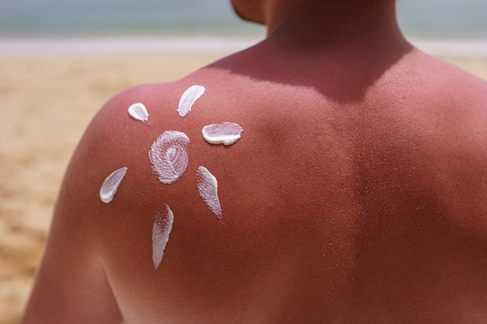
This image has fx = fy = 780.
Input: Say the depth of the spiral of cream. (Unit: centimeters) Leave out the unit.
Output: 63.6
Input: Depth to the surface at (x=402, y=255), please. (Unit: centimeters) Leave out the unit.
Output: 63.3
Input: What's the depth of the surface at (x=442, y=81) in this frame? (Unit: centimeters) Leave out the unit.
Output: 65.3
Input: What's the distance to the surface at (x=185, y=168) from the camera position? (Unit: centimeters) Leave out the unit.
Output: 64.1
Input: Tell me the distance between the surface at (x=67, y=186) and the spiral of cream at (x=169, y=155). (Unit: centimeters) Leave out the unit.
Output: 11.0
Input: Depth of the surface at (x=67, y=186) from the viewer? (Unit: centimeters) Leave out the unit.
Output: 68.5
